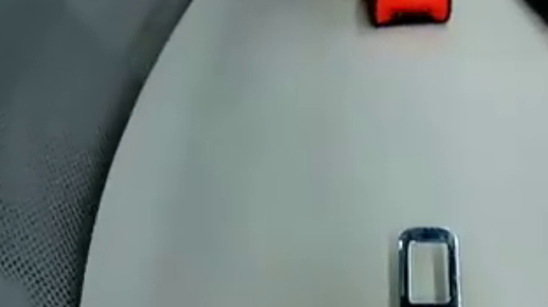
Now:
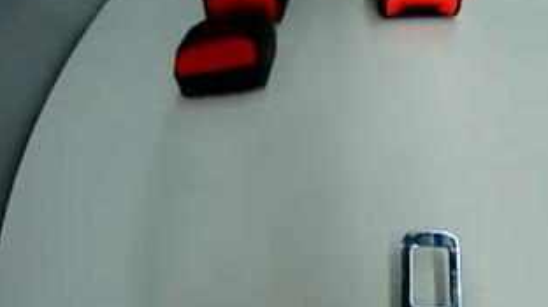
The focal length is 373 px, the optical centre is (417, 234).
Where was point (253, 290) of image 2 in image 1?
[490, 290]
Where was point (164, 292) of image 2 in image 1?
[379, 298]
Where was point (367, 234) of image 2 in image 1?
out of view
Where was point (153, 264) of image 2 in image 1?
[358, 267]
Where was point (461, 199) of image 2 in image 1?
out of view
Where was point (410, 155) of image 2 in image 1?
out of view
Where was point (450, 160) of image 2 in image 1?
out of view
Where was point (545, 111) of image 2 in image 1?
out of view
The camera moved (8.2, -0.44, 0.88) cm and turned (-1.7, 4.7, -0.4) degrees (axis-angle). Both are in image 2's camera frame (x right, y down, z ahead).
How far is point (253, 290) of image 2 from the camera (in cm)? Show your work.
Same point in image 1: (490, 290)
Lens distortion: too large to triangulate
Estimated depth ≈ 13.7 cm
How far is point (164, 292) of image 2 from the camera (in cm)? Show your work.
Same point in image 1: (379, 298)
Lens distortion: too large to triangulate
Estimated depth ≈ 13.1 cm
